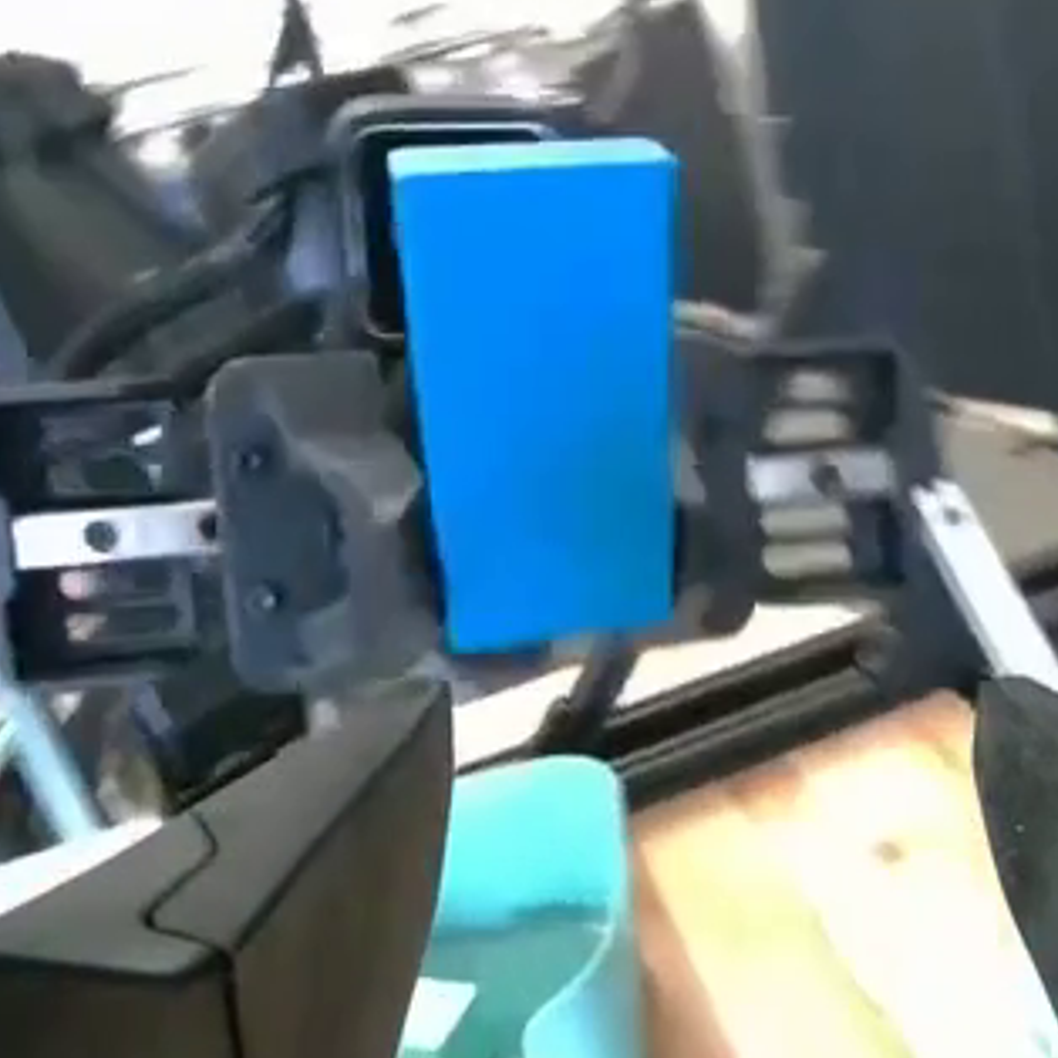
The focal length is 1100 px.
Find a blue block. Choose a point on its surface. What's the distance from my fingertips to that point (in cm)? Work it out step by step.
Where the fingertips would meet: at (728, 732), depth: about 11.0 cm
Blue block: at (534, 224), depth: about 12.2 cm
Ahead = object depth - fingertip depth = 12.2 - 11.0 = 1.2 cm
Right of the fingertips: about -2.0 cm
Down from the fingertips: about -5.4 cm
Straight-line distance = sqrt(ahead^2 + right^2 + down^2) = sqrt(1.2^2 + (-2.0)^2 + (-5.4)^2) = 5.9 cm
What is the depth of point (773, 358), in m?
0.225
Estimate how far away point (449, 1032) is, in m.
0.390
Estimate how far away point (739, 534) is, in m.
0.214
